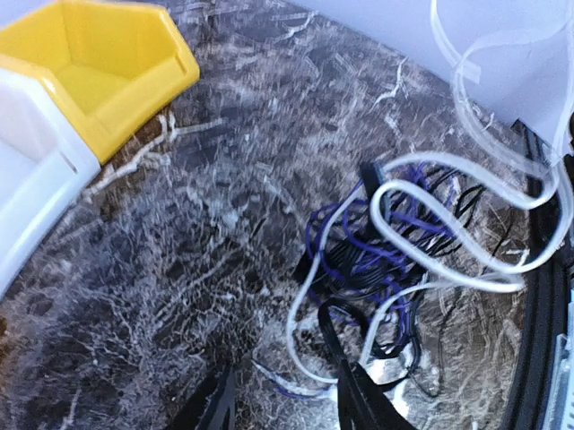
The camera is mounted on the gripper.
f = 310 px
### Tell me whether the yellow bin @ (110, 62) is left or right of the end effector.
left

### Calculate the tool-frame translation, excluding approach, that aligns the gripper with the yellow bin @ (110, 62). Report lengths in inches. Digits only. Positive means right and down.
(-6.5, -4.9)

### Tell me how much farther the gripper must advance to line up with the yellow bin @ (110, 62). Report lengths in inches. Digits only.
8.5

